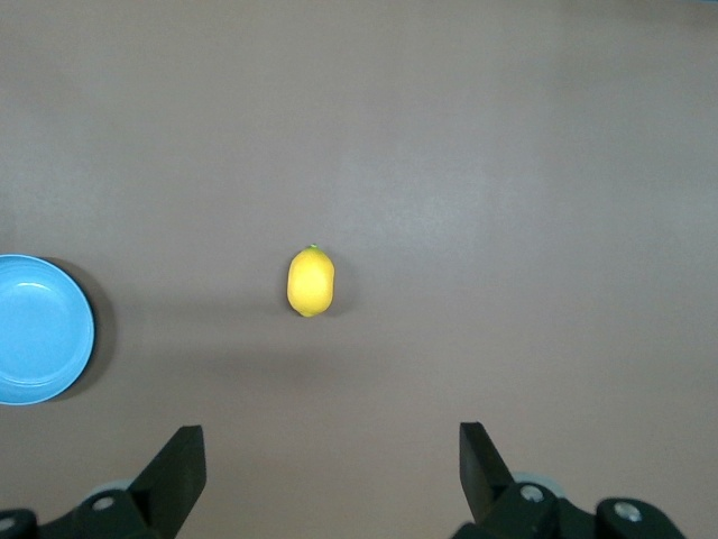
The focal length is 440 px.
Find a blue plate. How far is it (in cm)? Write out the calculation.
Position in the image: (39, 328)
Edges: (48, 262), (48, 400)
Apparent size = 400 - 262 = 138 px
True size ~ 18.0 cm
Depth = focal length * true size / apparent size = 440 * 18.0 / 138 = 57.4 cm
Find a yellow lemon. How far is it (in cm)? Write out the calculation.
Position in the image: (311, 282)
Edges: (310, 246), (310, 317)
Apparent size = 317 - 246 = 71 px
True size ~ 8.9 cm
Depth = focal length * true size / apparent size = 440 * 8.9 / 71 = 55.2 cm
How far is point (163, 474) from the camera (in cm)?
11.8
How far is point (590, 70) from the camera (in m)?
0.592
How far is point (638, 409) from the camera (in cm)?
61.6
